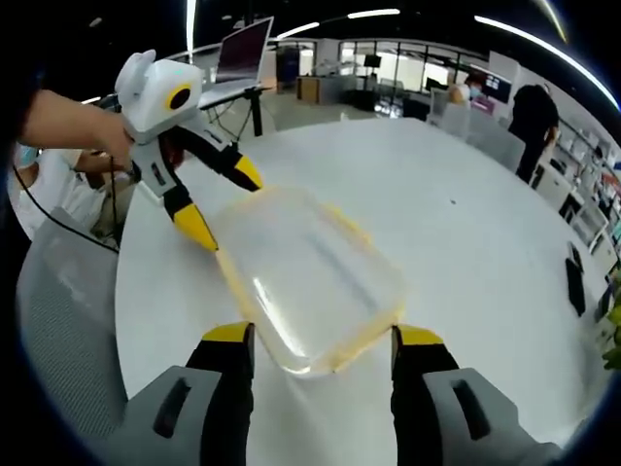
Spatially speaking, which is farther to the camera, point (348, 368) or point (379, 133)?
point (379, 133)

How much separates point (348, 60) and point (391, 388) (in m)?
5.91

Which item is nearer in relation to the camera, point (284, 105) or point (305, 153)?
point (305, 153)

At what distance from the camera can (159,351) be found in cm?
15.1

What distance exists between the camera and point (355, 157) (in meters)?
0.43

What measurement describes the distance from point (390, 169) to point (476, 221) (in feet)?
0.68

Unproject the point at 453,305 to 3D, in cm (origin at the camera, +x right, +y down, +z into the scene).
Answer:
(16.4, 8.4, 18.5)

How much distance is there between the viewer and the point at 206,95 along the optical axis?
497 mm

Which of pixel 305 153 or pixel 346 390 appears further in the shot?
pixel 305 153

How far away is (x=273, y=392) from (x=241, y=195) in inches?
11.52

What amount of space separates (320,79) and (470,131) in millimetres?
4295

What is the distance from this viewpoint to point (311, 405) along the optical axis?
12.9cm

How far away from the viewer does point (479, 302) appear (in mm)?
183

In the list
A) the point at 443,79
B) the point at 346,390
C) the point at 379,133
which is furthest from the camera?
the point at 443,79

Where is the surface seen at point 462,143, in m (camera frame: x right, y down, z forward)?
(0.632, -0.382, 0.632)

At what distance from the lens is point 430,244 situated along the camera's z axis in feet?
0.82

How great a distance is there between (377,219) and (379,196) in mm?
62

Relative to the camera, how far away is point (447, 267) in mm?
224

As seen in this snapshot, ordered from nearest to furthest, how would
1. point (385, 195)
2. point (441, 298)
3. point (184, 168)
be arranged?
point (441, 298) < point (385, 195) < point (184, 168)

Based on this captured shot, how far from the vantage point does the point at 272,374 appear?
0.15m

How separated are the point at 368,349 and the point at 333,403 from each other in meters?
0.06

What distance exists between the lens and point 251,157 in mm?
443

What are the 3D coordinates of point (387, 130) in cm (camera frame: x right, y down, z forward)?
(25.8, -34.9, 60.5)
